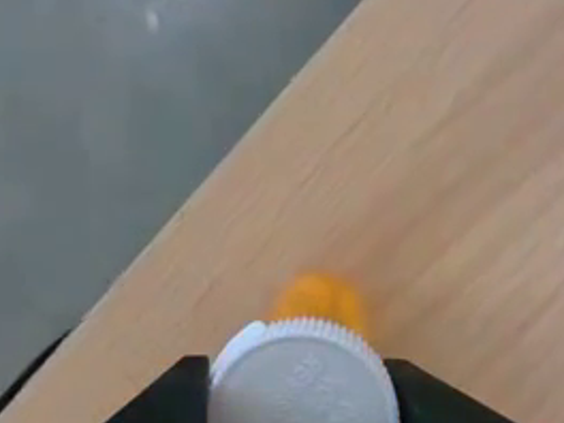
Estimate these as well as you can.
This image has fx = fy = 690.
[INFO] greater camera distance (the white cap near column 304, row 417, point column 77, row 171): point column 77, row 171
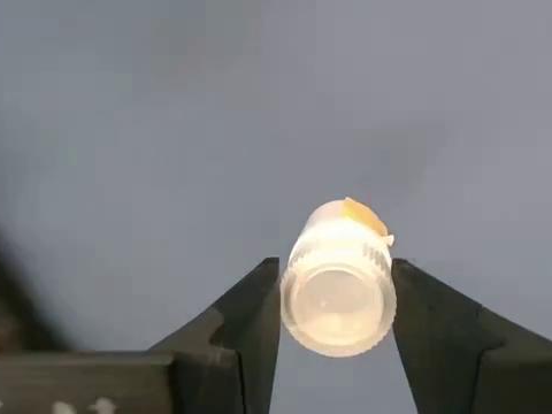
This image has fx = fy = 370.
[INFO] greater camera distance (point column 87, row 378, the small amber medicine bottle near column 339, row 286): small amber medicine bottle near column 339, row 286
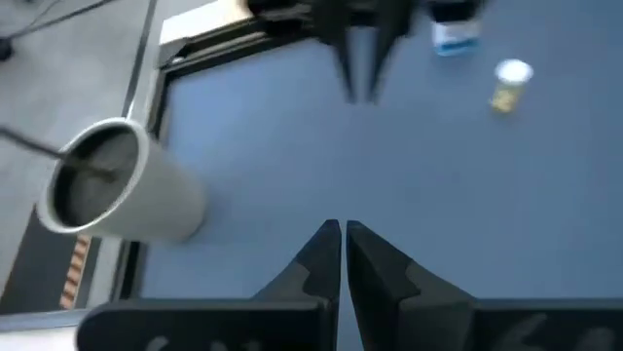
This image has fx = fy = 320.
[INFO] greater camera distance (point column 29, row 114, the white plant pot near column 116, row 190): point column 29, row 114
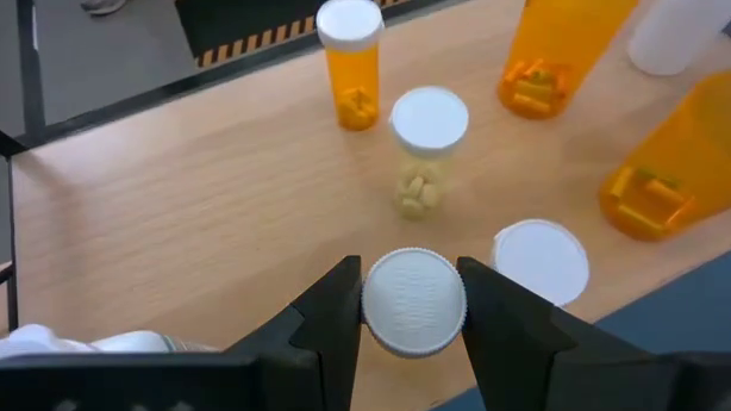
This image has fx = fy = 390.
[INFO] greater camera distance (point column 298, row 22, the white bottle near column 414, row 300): point column 298, row 22
